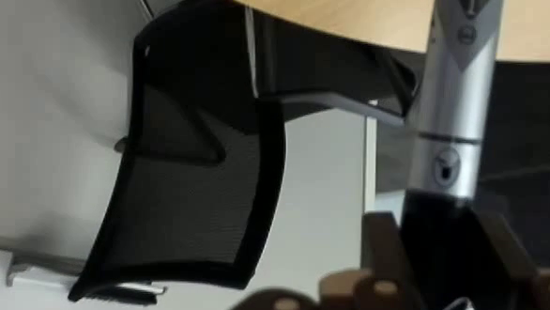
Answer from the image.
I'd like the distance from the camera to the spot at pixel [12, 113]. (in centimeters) 136.8
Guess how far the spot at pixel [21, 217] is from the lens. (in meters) 1.343
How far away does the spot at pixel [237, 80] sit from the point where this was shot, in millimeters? 1294
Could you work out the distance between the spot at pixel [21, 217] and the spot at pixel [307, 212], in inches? 36.1
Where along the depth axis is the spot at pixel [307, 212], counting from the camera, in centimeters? 204.9
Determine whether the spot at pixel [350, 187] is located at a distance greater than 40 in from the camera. Yes
